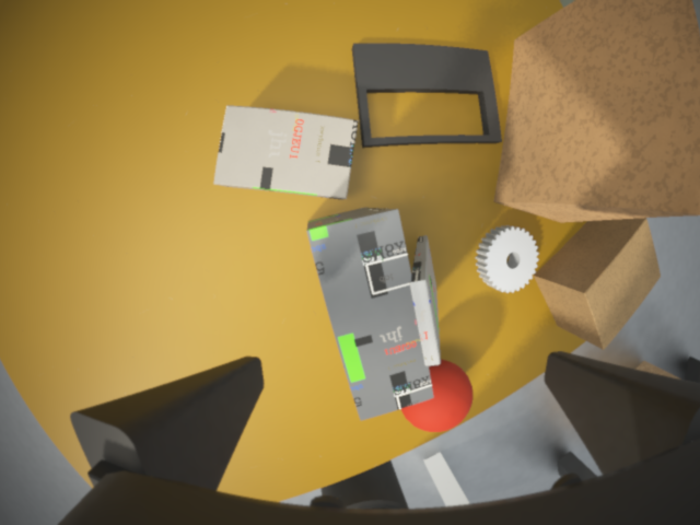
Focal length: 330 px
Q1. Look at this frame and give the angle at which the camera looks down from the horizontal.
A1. 78 degrees

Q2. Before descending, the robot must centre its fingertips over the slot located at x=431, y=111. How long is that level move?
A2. 5.4 inches

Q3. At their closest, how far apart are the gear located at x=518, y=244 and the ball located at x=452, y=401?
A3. 2.6 inches

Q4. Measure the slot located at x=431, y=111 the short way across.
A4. 1.4 inches

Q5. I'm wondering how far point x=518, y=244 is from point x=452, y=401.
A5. 5.0 inches

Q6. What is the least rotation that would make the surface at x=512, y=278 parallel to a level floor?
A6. 0 degrees

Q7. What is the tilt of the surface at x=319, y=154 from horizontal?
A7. 0 degrees

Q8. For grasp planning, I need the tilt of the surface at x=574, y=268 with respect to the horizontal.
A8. 90 degrees

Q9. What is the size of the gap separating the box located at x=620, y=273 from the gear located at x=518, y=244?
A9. 0.5 inches

